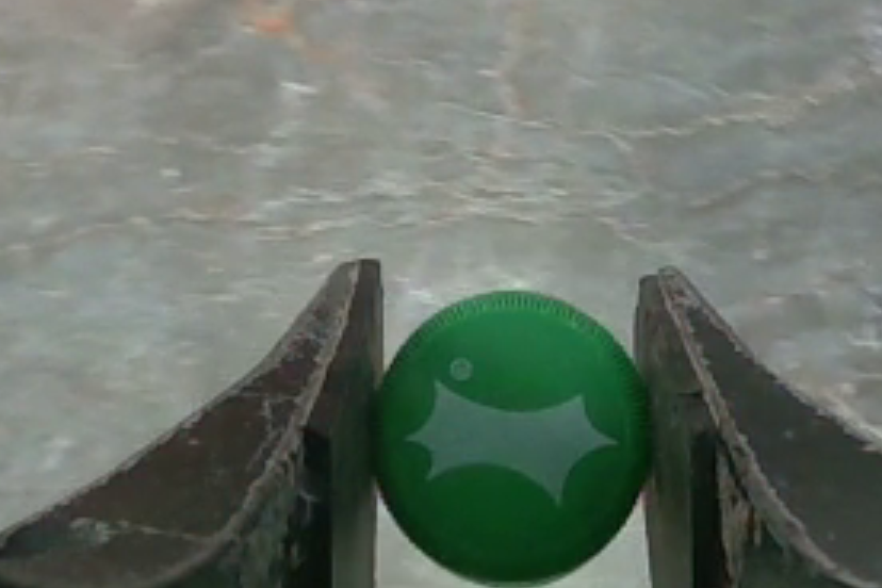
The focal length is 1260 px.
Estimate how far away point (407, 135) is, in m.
0.29
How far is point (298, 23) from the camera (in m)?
0.31
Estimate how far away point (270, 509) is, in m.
0.08
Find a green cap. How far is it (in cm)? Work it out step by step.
Position in the image: (512, 410)
Edges: (511, 292), (511, 586)
Span in pixels = 586 − 292 = 294 px
Actual span ≈ 3.0 cm
Depth = focal length × actual span ÷ span in pixels = 1260 × 3.0 ÷ 294 = 12.9 cm
